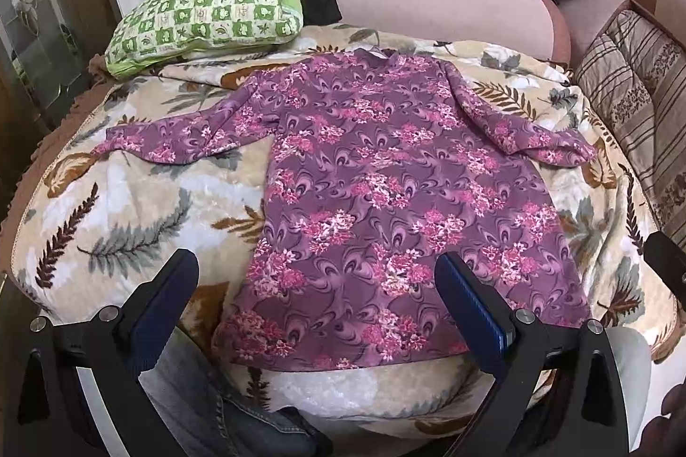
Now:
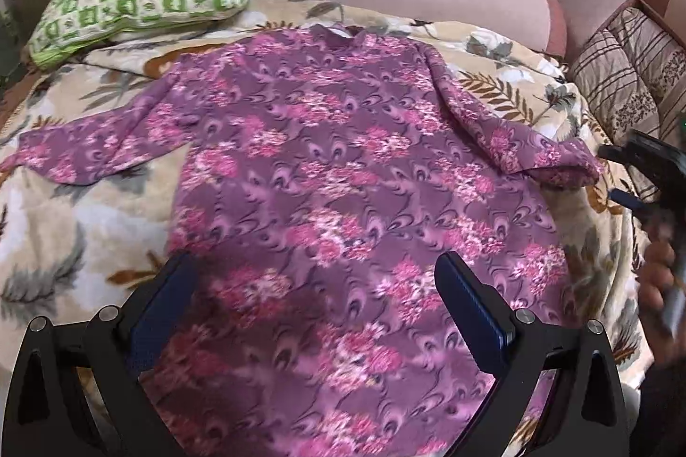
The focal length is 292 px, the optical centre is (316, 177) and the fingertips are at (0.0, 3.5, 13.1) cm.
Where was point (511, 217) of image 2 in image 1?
[512, 184]
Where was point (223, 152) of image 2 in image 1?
[302, 136]
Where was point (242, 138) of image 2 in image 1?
[314, 129]
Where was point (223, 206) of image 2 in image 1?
[306, 171]
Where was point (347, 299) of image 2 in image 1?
[393, 233]
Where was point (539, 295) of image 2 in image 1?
[537, 241]
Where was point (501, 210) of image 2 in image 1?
[504, 180]
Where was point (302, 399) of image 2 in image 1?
[364, 294]
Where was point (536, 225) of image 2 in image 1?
[532, 189]
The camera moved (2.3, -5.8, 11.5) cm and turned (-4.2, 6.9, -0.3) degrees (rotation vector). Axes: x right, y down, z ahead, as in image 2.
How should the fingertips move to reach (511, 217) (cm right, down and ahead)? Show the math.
In image 1: (512, 184)
Lens distortion: too large to triangulate
Depth by eye ≈ 25.9 cm
Right of the camera ≈ 20.9 cm
Down from the camera ≈ 4.2 cm
From the fingertips = (right, down, depth) - fingertips = (20.9, 4.2, 25.9) - (0.0, 3.5, 13.1) = (20.9, 0.7, 12.8) cm
Between the fingers? no
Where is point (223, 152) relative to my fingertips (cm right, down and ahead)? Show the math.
In image 1: (302, 136)
Lens distortion: too large to triangulate
Depth by eye ≈ 26.1 cm
Right of the camera ≈ -8.6 cm
Down from the camera ≈ -2.4 cm
From the fingertips = (right, down, depth) - fingertips = (-8.6, -2.4, 26.1) - (0.0, 3.5, 13.1) = (-8.6, -5.9, 13.0) cm
Between the fingers? no
